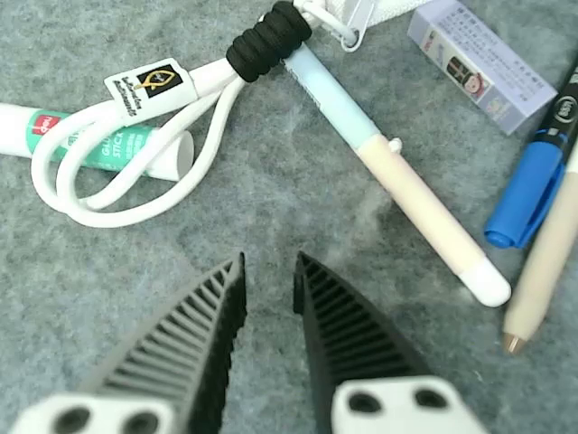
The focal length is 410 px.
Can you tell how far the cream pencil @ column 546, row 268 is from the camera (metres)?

0.139 m

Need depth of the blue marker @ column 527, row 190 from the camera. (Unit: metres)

0.145 m

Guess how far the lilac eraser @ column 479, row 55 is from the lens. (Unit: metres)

0.152 m

